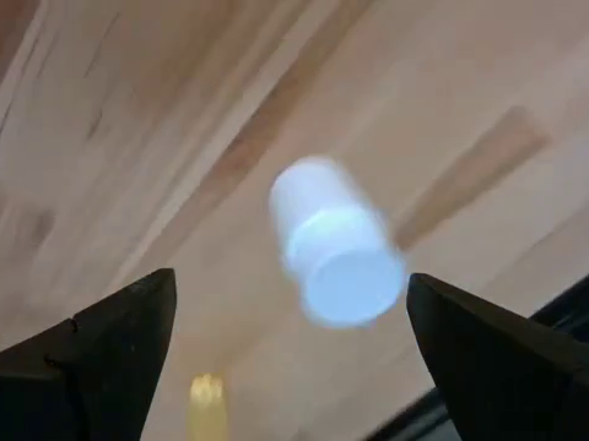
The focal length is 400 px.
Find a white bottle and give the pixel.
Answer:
(335, 243)

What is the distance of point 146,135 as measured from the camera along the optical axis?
17.2 cm

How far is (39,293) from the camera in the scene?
0.20 m

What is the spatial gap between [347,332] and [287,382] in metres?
0.06

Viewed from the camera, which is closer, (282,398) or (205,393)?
(205,393)

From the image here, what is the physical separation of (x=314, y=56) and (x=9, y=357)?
0.15 m

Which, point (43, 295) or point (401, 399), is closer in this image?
point (43, 295)

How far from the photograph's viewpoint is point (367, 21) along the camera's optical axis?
0.17 metres

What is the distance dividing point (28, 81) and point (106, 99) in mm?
30

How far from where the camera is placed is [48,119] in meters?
0.16

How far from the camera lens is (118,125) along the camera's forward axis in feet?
0.55

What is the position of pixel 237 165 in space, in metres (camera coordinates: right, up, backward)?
(-0.027, 0.026, -0.188)

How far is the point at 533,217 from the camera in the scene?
242 mm

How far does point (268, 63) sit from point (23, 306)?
0.587ft

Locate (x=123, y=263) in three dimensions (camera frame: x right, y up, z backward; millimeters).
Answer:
(-90, -23, -201)

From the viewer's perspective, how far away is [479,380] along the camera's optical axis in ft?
0.26

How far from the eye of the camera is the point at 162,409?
264 millimetres

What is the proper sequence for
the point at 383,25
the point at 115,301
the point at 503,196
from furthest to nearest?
1. the point at 503,196
2. the point at 383,25
3. the point at 115,301
